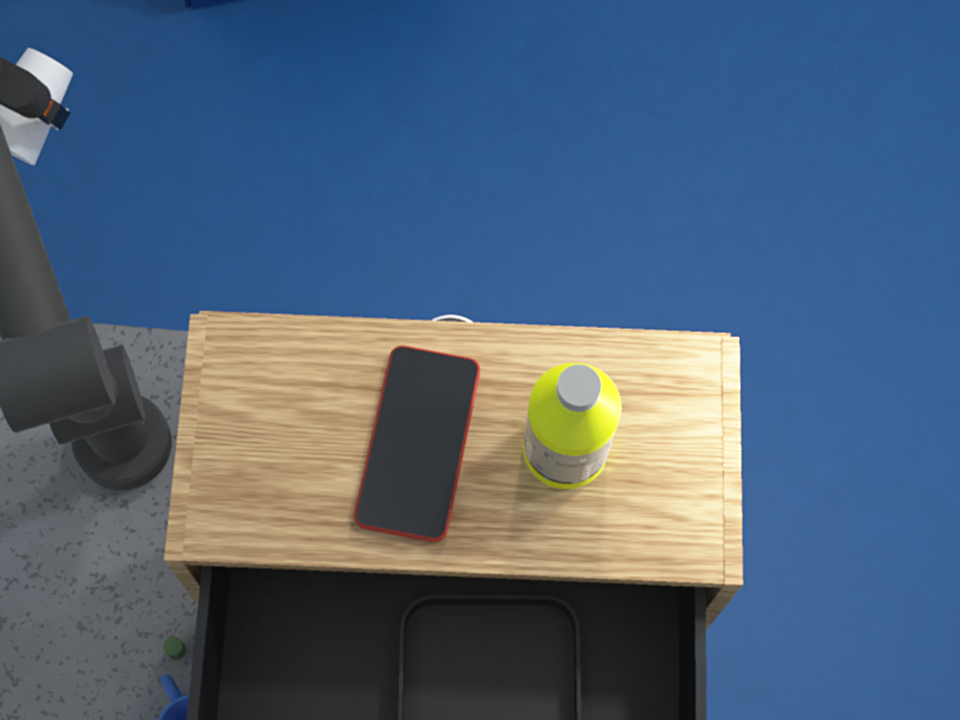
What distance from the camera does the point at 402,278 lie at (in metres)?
2.89

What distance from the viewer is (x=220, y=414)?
125.6 centimetres

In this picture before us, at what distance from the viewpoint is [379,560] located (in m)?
1.22

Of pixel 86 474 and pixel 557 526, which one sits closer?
pixel 557 526

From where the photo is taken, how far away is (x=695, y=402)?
1265 millimetres

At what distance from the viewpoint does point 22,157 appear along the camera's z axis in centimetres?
187.8

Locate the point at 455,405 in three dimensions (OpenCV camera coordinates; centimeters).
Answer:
(-1.9, 3.5, 125.2)

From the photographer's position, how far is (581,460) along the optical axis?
116.8 cm

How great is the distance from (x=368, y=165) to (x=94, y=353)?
1.61 metres

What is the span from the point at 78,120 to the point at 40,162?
106mm

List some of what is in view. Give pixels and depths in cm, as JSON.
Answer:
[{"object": "bottle", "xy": [570, 425], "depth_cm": 112.9}]

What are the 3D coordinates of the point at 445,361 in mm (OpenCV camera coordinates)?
(-27, 1, 1264)

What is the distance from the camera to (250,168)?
116.60 inches

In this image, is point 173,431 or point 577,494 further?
point 173,431

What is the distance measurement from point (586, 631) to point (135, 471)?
659 millimetres

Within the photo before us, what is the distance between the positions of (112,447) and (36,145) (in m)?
0.36

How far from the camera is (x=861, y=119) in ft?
9.89

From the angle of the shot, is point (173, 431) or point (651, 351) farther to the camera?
point (173, 431)
